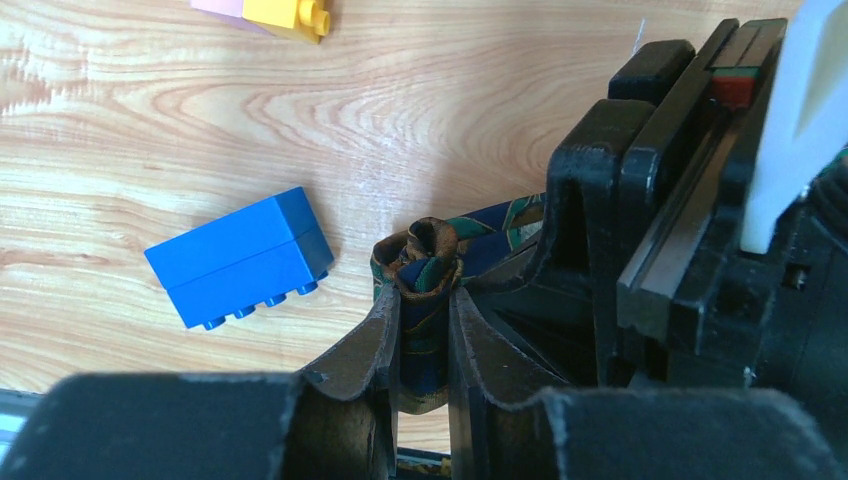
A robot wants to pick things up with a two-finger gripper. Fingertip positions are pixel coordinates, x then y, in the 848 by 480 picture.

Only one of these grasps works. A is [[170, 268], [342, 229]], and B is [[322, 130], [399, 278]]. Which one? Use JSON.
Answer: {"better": "A", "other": "misses"}

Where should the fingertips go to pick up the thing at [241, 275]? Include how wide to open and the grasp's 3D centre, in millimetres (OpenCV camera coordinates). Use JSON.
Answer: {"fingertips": [[224, 190], [287, 315]], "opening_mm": 65, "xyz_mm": [-82, 5, 203]}

